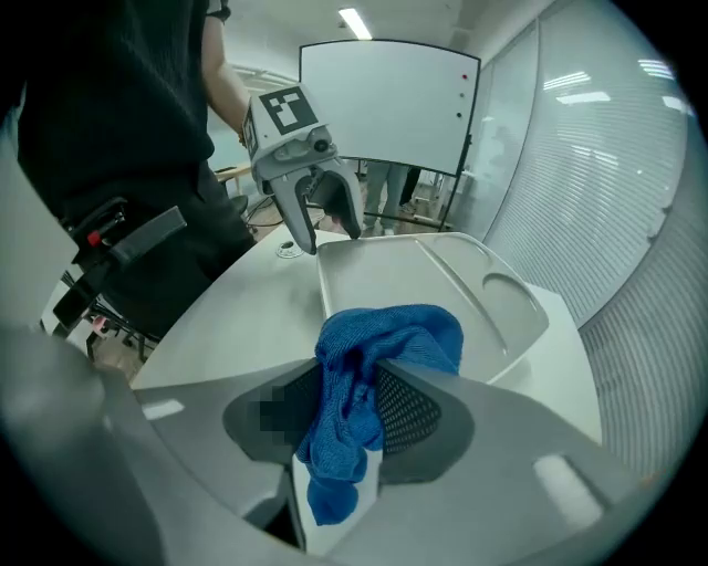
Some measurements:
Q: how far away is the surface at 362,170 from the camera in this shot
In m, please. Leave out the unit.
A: 3.475
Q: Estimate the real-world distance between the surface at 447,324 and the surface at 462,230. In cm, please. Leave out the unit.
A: 214.1
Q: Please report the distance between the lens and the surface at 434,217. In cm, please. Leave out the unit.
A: 216.0
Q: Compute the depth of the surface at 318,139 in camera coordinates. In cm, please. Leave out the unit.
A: 14.7
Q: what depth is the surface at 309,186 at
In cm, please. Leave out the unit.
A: 20.7
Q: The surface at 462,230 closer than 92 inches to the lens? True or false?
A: True.
